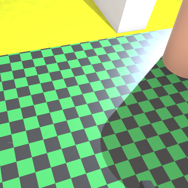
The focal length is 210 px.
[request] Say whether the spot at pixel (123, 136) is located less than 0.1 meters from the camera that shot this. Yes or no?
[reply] no
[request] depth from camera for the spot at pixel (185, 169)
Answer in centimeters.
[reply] about 17.7 centimeters
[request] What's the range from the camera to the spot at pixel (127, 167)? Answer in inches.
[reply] about 6.7 inches
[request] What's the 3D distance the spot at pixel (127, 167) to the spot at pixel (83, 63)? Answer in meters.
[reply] about 0.116 meters
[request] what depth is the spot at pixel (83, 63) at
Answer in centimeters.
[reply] about 23.4 centimeters
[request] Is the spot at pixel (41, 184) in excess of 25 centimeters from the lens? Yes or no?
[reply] no
